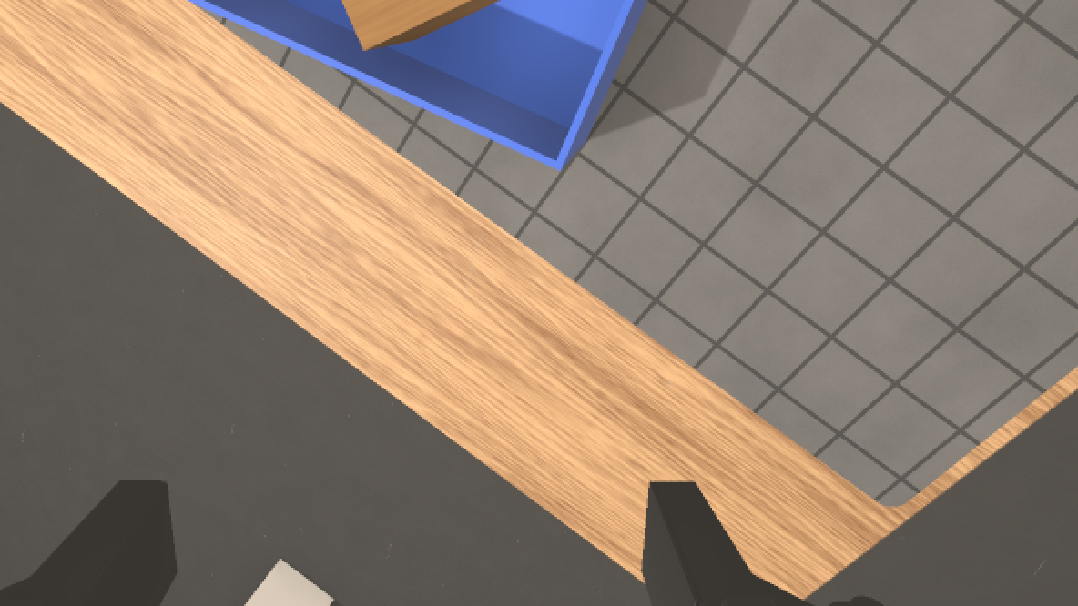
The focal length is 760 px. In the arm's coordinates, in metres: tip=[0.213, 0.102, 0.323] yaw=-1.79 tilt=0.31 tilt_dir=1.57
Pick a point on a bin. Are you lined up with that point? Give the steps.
Bin: pixel (477, 57)
Spot straight below the gripper: (611, 178)
Gap right in the image ≈ -0.066 m
Gap up in the image ≈ 0.052 m
Image right, in the arm's axes = (cos(yaw), sin(yaw)) = (cos(-1.79), sin(-1.79)) = (-0.217, -0.976)
Image up, in the arm's axes = (-sin(yaw), cos(yaw)) = (0.976, -0.217)
Move = gap right · image right + gap up · image up = -0.066 · (-0.217, -0.976) + 0.052 · (0.976, -0.217) = (0.065, 0.053) m
New position = tip + move = (0.213, 0.102) + (0.065, 0.053) = (0.278, 0.155) m
Length of the move = √(0.065² + 0.053²) = 0.084 m
Lined up (within 0.02 m)? 0.084 ≥ 0.02, so no
